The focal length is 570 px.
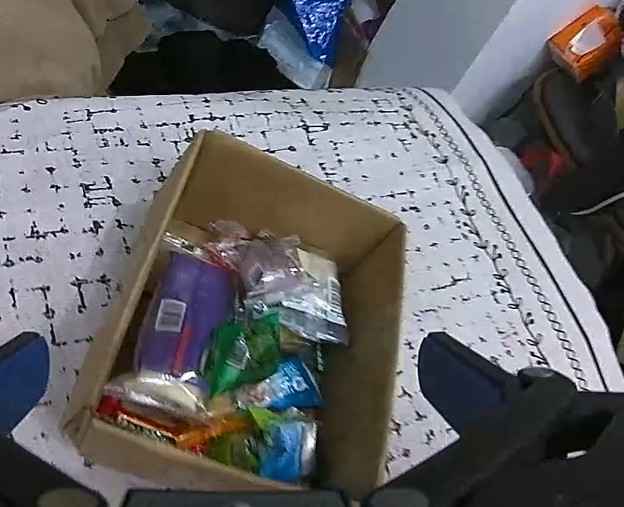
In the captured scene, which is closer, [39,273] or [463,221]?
[39,273]

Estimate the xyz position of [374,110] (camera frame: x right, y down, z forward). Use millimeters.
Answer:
(67, -147, 570)

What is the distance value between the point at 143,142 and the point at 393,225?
0.690ft

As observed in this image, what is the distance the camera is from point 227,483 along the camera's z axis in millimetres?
257

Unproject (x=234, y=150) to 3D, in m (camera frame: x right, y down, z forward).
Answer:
(-0.049, -0.065, 0.349)

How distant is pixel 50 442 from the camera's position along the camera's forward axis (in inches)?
11.37

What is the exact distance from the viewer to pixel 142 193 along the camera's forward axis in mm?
406

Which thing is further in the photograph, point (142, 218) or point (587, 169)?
point (587, 169)

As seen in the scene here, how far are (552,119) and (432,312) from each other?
2.037ft

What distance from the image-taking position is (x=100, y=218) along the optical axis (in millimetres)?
379

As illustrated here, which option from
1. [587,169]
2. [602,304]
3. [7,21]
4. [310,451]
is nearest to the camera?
[310,451]

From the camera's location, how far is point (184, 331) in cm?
30.5

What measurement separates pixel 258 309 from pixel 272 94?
0.277m

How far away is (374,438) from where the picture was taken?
0.979ft

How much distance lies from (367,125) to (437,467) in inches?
19.78

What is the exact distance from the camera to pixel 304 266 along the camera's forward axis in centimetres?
38.2

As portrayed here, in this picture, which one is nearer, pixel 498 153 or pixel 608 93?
pixel 498 153

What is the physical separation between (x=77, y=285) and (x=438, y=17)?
0.853 meters

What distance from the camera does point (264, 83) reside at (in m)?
1.099

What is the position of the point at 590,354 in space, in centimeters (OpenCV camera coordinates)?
(27.7, 10.4, 50.5)

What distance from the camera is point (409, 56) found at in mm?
1042

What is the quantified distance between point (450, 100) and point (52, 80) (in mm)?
459

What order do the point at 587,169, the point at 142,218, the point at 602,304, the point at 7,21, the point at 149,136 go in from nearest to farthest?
the point at 142,218
the point at 149,136
the point at 7,21
the point at 587,169
the point at 602,304
